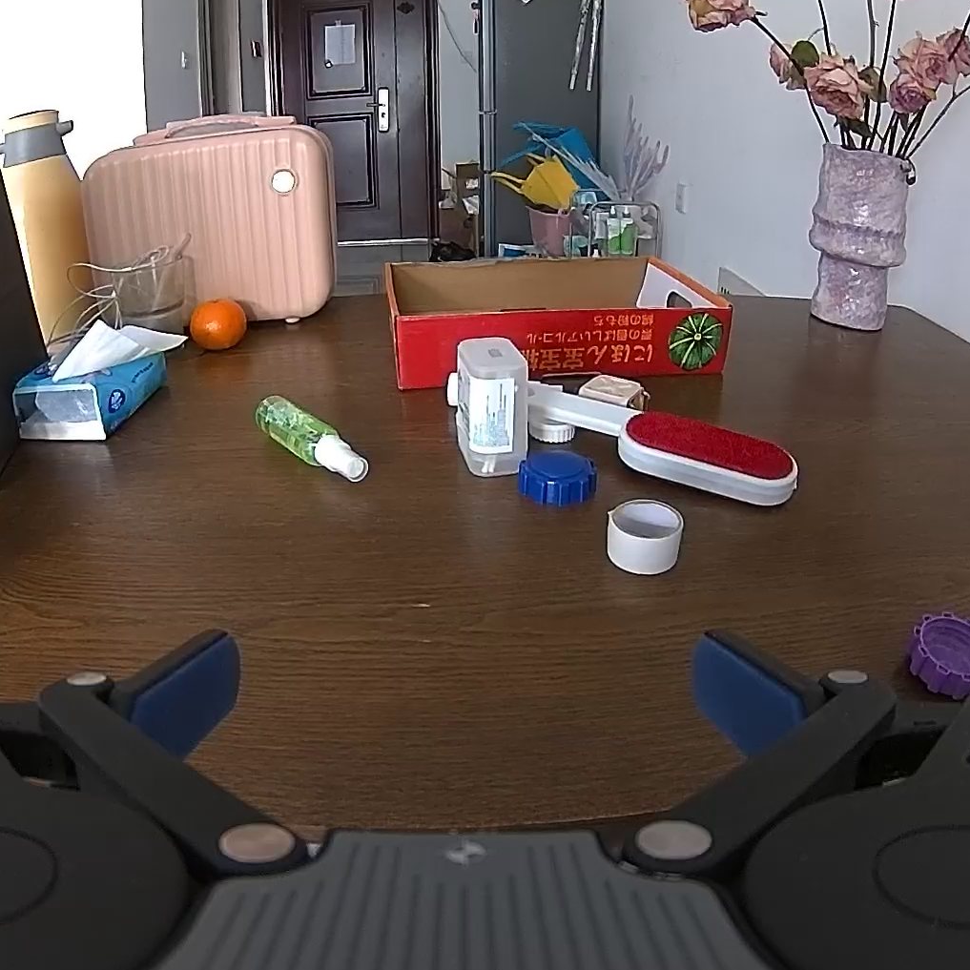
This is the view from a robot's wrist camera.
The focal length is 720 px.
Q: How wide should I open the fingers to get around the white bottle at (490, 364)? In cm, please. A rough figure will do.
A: 5 centimetres.
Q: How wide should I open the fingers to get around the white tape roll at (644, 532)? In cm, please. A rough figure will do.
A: 4 centimetres.
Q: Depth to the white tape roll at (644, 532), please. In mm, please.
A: 431 millimetres.
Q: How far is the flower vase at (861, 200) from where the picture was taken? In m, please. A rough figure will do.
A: 0.77 metres.
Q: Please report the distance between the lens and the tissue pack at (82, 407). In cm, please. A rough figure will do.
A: 56 centimetres.
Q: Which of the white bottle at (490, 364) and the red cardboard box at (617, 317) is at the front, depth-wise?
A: The white bottle.
